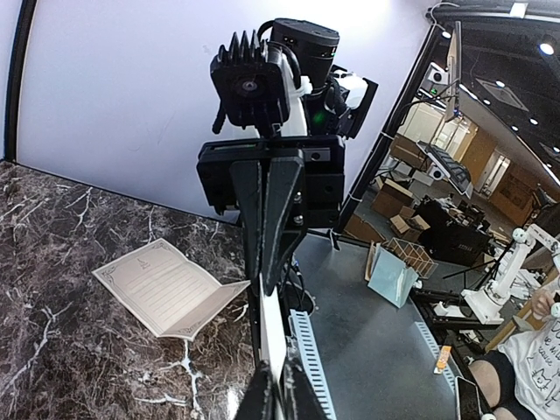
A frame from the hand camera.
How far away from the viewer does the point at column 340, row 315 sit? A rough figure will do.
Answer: 62 cm
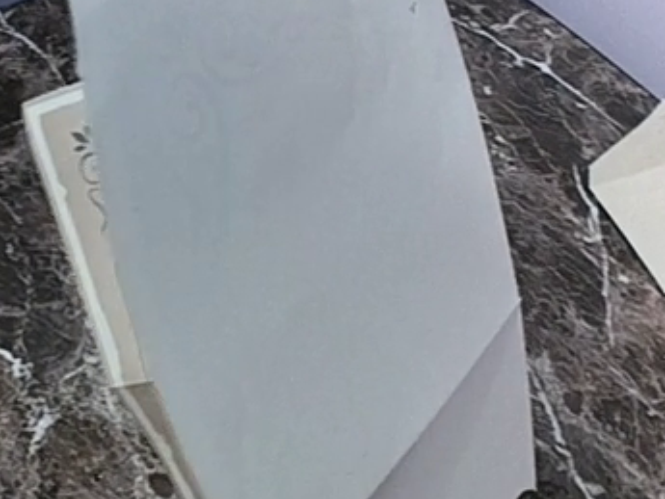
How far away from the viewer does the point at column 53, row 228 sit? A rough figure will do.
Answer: 43 cm
